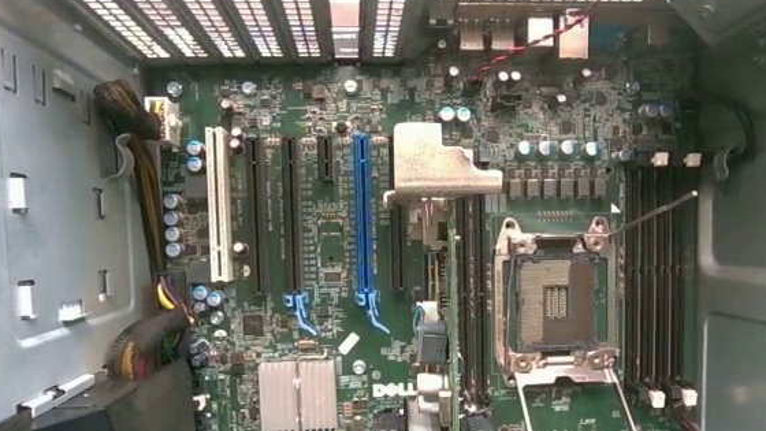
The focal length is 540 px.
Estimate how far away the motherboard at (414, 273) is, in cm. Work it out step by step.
Physical size ~ 30.5 cm
Edge pixels: (189, 286), (692, 257)
Apparent size = sqrt((692 - 189)**2 + (286 - 257)**2) = 504 px
Distance from the camera = focal length * physical size / apparent size = 540 * 30.5 / 504 = 32.7 cm
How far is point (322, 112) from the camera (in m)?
0.31
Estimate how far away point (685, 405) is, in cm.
32.3
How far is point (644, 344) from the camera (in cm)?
33.2
